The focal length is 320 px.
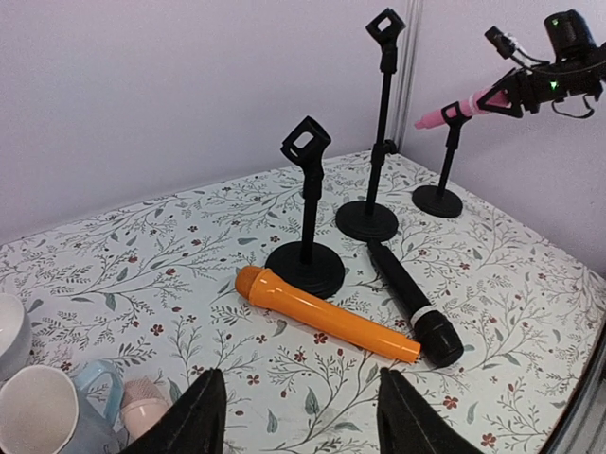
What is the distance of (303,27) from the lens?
609 mm

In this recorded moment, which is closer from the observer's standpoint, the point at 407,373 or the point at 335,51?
the point at 407,373

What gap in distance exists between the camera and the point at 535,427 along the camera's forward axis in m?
0.243

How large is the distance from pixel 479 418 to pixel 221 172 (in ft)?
2.101

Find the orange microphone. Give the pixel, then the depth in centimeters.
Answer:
(327, 315), 35.2 centimeters

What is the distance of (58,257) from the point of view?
1.435 ft

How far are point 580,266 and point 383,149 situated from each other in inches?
18.93

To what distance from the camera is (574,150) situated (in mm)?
487

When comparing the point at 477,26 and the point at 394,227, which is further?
the point at 477,26

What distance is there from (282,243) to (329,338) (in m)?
0.188

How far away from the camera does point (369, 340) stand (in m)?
0.332

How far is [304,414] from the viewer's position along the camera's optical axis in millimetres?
280

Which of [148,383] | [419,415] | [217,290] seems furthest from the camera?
[217,290]

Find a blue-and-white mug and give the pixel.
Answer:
(43, 415)

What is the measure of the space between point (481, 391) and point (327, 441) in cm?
18.5

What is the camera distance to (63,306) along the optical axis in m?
0.357

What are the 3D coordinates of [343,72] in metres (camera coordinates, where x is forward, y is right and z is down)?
(0.719, 0.105, -0.364)

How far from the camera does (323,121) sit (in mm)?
761

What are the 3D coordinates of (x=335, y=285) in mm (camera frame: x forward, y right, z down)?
(421, 47, 83)
